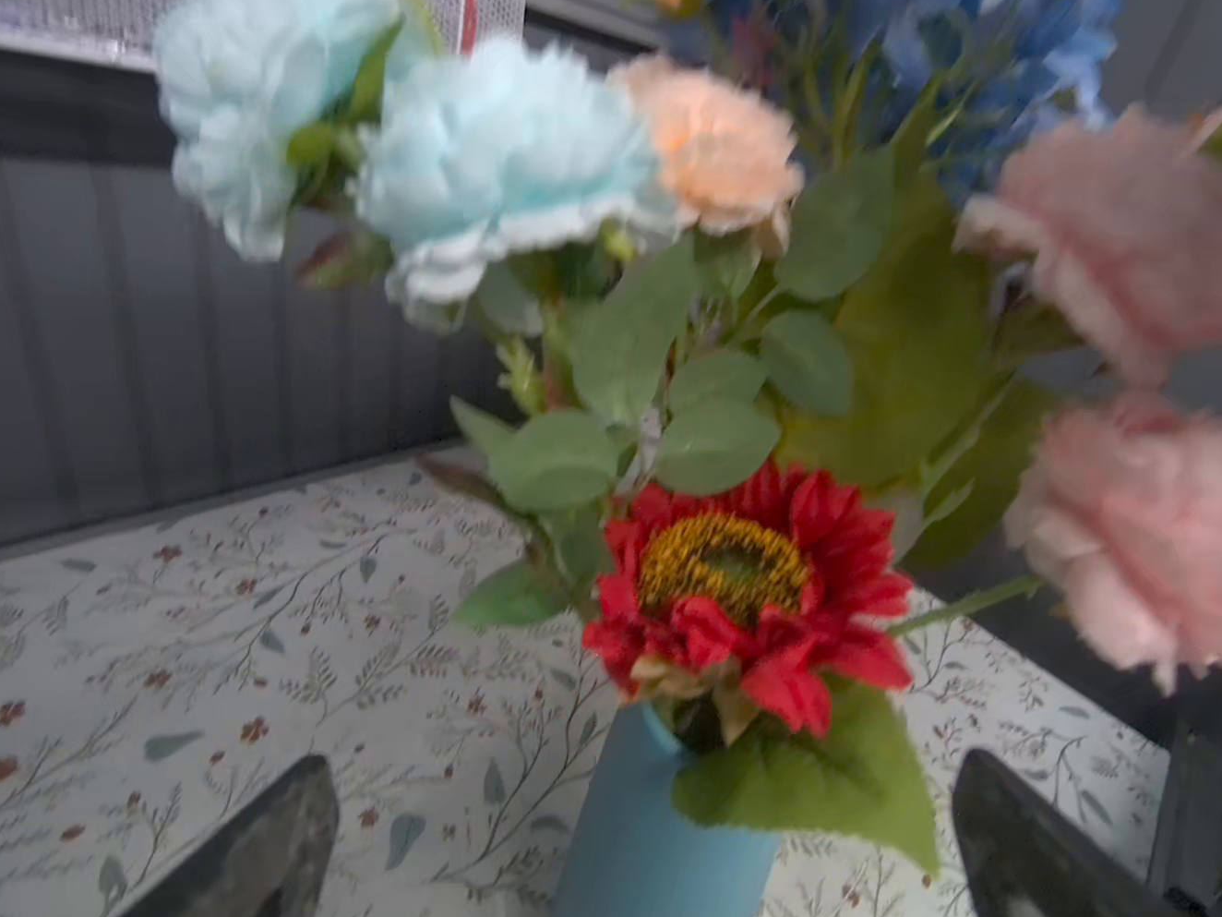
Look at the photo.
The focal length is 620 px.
**If objects in the photo were listed from top to bottom, which of the red sunflower or the blue vase would come earlier?**
The red sunflower.

**If the blue vase gets picked up only if it is not closer to the camera than the red sunflower, does the blue vase get picked up?**
Yes.

